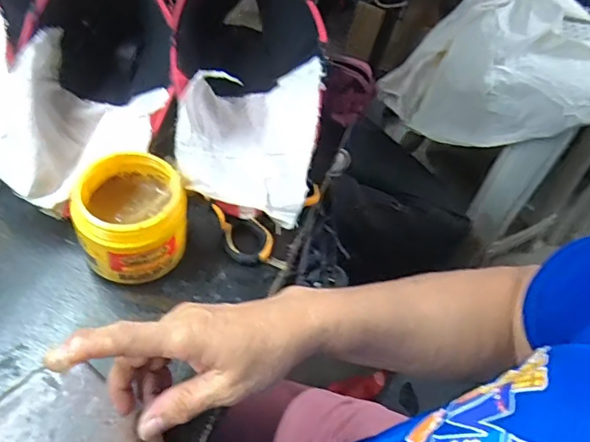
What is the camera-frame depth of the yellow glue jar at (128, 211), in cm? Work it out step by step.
Opposite edges: (129, 152), (129, 285)
Real size parallel to the image plane ≈ 12.1 cm
Apparent size = 285 − 152 = 133 px
Focal length ≈ 500 px
Depth = focal length × real size ÷ apparent size = 500 × 12.1 ÷ 133 = 45.5 cm
